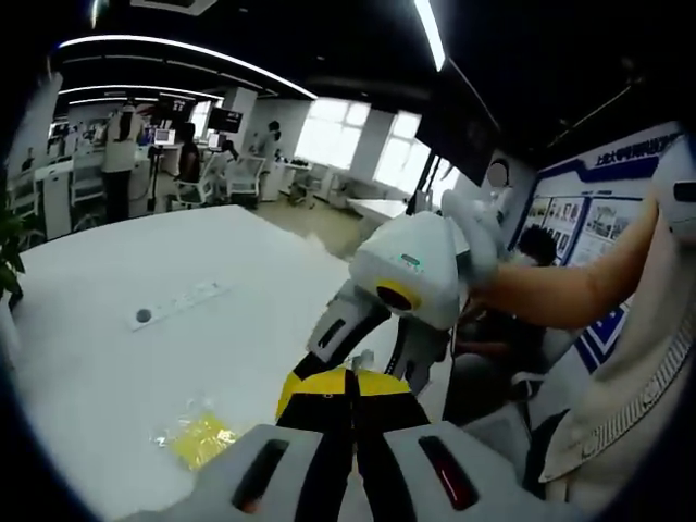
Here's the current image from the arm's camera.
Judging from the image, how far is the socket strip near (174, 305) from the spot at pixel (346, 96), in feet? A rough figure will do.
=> 18 feet
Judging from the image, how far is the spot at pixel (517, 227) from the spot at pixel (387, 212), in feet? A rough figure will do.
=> 10 feet
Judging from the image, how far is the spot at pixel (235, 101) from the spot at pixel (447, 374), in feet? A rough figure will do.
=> 23 feet
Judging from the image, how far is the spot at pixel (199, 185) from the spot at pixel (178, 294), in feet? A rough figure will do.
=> 8 feet
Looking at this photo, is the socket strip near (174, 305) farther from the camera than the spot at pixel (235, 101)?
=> No
